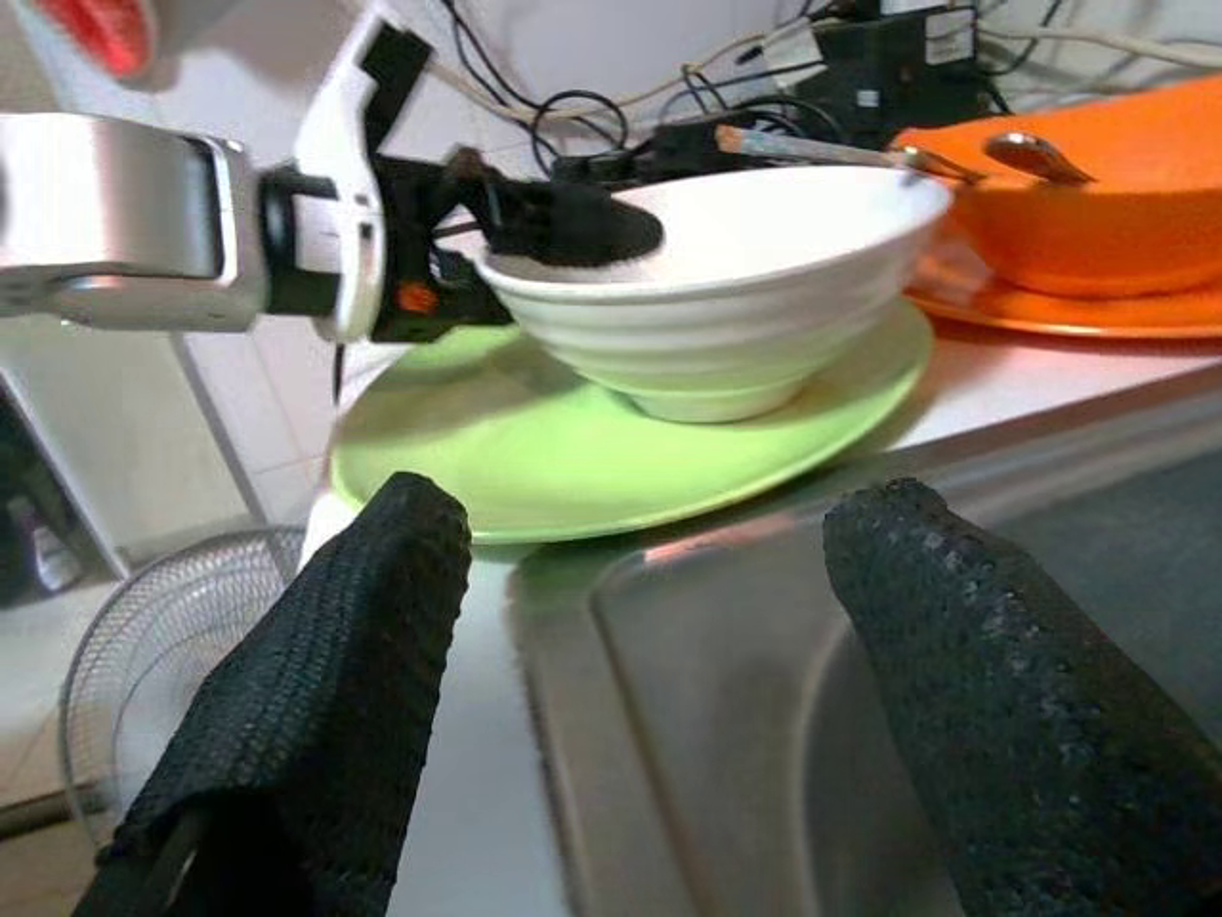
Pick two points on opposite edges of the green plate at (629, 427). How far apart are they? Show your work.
True size ≈ 19.9 cm
Edge pixels: (335, 445), (888, 413)
Size in pixels = √((888 − 335)² + (445 − 413)²) = 554 px
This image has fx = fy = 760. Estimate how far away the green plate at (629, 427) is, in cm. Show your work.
Distance from the camera = focal length × true size / size in pixels = 760 × 19.9 / 554 = 27.3 cm
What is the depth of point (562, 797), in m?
0.15
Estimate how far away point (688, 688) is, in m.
0.17
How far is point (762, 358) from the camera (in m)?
0.22
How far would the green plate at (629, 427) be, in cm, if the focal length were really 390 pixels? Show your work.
Distance from the camera = focal length × true size / size in pixels = 390 × 19.9 / 554 = 14.0 cm
